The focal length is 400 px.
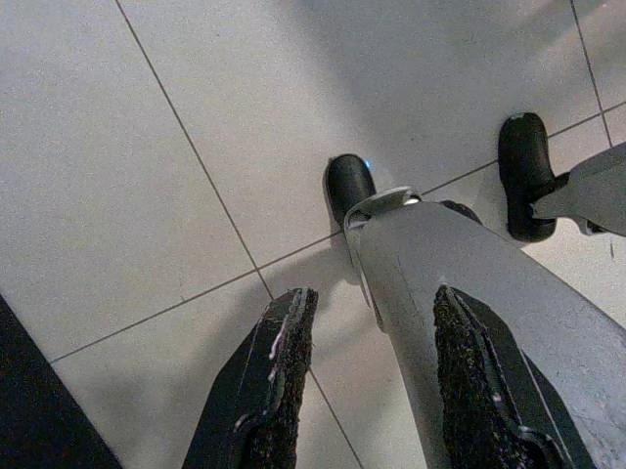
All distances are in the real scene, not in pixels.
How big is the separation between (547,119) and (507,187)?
0.117m

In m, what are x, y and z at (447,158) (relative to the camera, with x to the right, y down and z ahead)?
(0.199, -0.114, 0.604)

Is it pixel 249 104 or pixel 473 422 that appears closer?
pixel 473 422

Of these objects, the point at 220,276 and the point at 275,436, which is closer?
the point at 275,436

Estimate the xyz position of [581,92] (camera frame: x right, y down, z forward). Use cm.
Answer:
(39.8, -21.2, 59.2)

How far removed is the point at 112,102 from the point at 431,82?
456mm

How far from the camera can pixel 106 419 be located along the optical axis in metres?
0.641

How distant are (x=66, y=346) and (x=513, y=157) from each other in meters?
0.741

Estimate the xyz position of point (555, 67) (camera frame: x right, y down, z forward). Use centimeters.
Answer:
(35.2, -24.5, 58.2)

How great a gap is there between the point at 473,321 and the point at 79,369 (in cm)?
70.4

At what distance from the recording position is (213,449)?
0.217 feet

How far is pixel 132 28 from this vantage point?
1.797 feet

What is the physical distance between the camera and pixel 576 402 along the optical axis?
0.317 feet

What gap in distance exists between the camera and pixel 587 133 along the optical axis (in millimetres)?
593

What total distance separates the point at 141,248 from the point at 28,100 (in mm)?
258

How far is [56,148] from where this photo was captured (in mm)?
569

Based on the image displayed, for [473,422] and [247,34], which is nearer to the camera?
[473,422]

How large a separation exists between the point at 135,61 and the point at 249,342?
0.573 m

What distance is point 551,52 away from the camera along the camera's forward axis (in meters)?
0.577

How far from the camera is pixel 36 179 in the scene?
0.578 meters

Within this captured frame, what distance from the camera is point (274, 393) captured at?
7.7 cm
